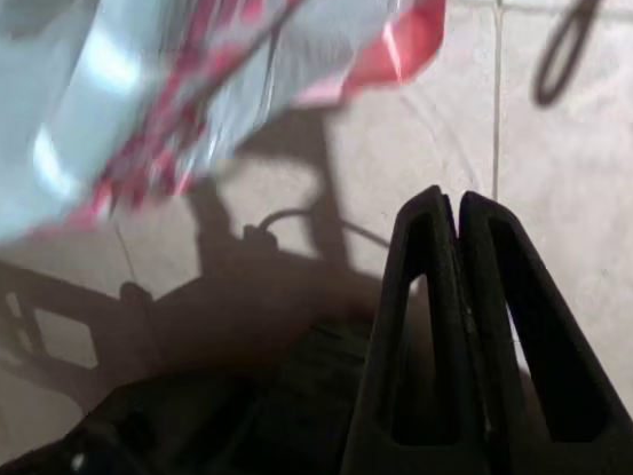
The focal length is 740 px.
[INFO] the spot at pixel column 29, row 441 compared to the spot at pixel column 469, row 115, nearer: The spot at pixel column 469, row 115
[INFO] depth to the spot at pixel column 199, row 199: 54.0 cm
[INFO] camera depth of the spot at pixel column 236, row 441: 43.8 cm
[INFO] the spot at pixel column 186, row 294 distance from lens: 61.4 cm
